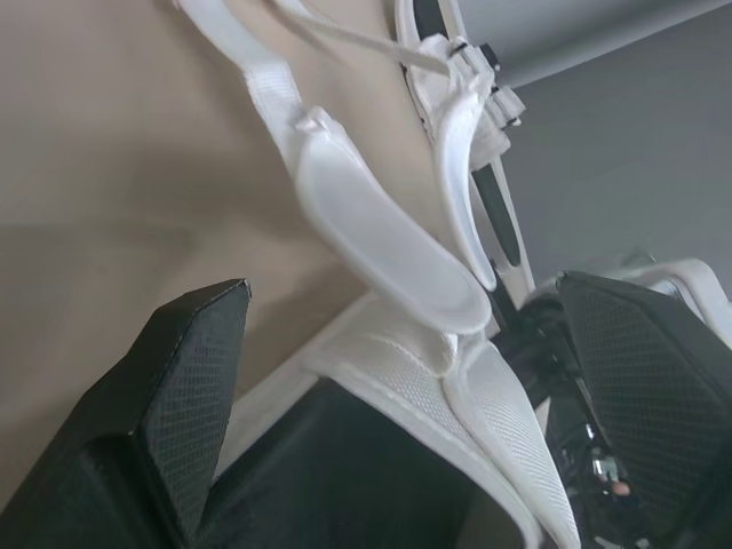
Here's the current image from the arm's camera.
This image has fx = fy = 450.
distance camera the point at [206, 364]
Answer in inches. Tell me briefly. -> 3 inches.
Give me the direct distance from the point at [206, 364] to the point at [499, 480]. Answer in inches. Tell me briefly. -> Looks like 3 inches.
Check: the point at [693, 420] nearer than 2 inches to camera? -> Nope.
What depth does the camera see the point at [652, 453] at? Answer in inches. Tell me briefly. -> Roughly 3 inches.
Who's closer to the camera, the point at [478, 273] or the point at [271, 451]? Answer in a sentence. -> I'd say the point at [271, 451].
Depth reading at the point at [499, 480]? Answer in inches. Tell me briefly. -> 5 inches, roughly.
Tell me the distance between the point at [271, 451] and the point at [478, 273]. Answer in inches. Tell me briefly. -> approx 3 inches
